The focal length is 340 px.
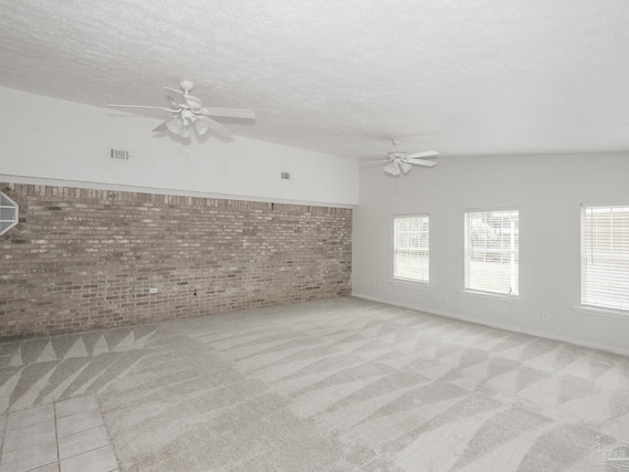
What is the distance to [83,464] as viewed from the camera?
229 cm

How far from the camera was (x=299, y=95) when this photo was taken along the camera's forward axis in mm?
3986

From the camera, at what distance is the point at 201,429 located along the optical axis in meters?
2.74

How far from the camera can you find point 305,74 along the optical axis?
3378 millimetres

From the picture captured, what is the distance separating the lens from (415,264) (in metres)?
7.33

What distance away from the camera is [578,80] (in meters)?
2.87

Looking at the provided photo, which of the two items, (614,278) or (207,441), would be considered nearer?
(207,441)

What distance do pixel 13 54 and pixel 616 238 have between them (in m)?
7.56

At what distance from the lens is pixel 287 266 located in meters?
7.62

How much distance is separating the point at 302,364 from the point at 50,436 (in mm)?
2441

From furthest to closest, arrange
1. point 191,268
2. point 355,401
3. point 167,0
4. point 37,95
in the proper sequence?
1. point 191,268
2. point 37,95
3. point 355,401
4. point 167,0

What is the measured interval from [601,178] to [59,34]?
660 centimetres

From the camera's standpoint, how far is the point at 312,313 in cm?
672

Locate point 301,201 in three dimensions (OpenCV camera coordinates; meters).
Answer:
(-0.30, -0.76, 7.63)

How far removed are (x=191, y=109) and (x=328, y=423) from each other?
10.7 feet

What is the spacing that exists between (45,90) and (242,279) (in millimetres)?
4298

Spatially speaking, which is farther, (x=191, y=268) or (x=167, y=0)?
(x=191, y=268)

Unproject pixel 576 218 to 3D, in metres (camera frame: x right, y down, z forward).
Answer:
(3.82, -0.26, 5.15)

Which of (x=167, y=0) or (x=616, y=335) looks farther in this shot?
(x=616, y=335)

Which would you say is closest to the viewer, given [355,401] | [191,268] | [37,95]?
[355,401]

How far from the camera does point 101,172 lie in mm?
5101

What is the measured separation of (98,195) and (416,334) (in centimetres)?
547

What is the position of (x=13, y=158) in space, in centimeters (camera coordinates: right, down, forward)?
(-401, -103, 444)
